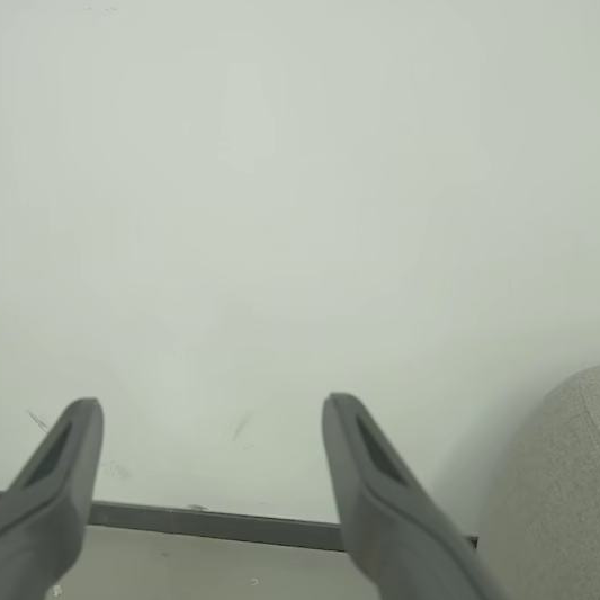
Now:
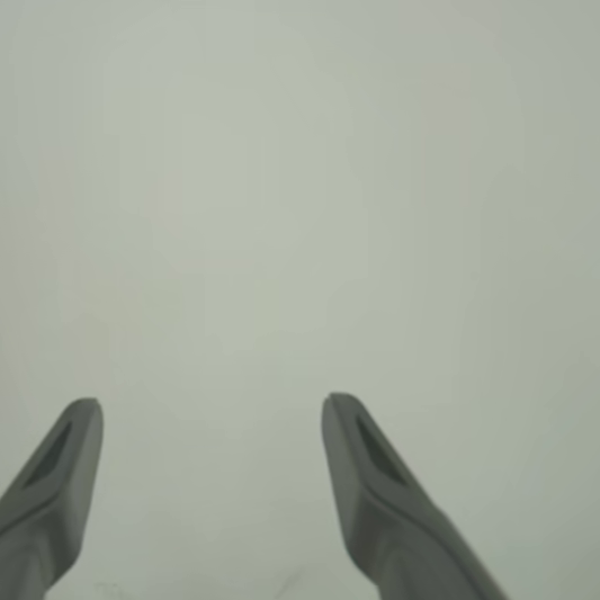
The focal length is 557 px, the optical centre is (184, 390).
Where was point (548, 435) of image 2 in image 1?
[388, 275]
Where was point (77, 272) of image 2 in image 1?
[46, 214]
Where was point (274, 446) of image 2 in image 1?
[212, 321]
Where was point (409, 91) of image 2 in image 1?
[260, 54]
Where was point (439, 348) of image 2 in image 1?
[310, 228]
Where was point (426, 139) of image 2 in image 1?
[276, 85]
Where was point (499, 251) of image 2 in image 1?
[334, 155]
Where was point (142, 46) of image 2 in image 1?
[73, 39]
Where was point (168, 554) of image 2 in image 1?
[148, 425]
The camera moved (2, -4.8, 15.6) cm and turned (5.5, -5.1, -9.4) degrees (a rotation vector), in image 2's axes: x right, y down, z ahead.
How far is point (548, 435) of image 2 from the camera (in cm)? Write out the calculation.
Match in image 1: (388, 275)
Lens distortion: small
Without the rotation = (388, 275) rotated by (-5.5, 5.1, 9.4) degrees = (455, 366)
Shift in x = 455 - 548 = -93 px
Pixels from centre = 455 - 184 = 271 px
Depth = (focal length * move right - pixels from centre * move ahead) / shift = (557 * 2 - 271 * 15.6) / (-93) = (1114 - 4227.6) / (-93) = -3113.6 / (-93) = 33.5 cm
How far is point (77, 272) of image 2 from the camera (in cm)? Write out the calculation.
Match in image 1: (46, 214)
Lens distortion: small
Without the rotation = (46, 214) rotated by (-5.5, 5.1, 9.4) degrees = (125, 258)
Shift in x = 125 - 77 = 48 px
Pixels from centre = 125 - 184 = -59 px
Depth = (focal length * move right - pixels from centre * move ahead) / shift = (557 * 2 - (-59) * 15.6) / 48 = (1114 - (-920.4)) / 48 = 2034.4 / 48 = 42.4 cm
